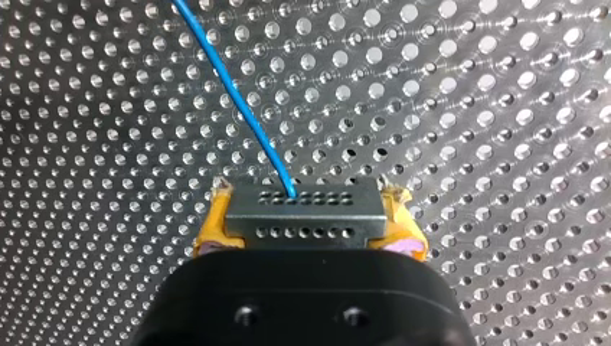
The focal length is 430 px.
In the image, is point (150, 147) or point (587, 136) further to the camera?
point (150, 147)

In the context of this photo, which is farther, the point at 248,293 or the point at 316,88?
the point at 316,88

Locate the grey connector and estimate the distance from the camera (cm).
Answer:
(303, 209), 12.2 cm

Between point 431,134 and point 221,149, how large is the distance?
142mm

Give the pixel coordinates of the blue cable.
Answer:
[231,87]

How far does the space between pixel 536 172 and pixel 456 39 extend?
89mm

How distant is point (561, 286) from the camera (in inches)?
10.63

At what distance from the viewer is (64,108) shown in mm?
335

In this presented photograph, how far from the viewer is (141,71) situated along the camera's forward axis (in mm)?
297

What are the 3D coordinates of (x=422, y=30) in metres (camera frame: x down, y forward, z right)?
(-0.079, 0.234, 0.064)

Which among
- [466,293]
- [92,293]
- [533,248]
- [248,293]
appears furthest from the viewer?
[92,293]

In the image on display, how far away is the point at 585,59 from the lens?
8.54 inches

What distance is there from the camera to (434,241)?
0.283 m

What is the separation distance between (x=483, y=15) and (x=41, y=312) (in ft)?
1.611

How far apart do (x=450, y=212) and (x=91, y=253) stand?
310 mm

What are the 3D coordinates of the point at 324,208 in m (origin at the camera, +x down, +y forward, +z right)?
(0.009, 0.123, 0.006)

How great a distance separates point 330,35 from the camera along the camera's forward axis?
0.249 metres

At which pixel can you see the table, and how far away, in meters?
(505, 108), 0.237 meters

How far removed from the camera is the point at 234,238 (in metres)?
0.124

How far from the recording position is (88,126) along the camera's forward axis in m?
0.330
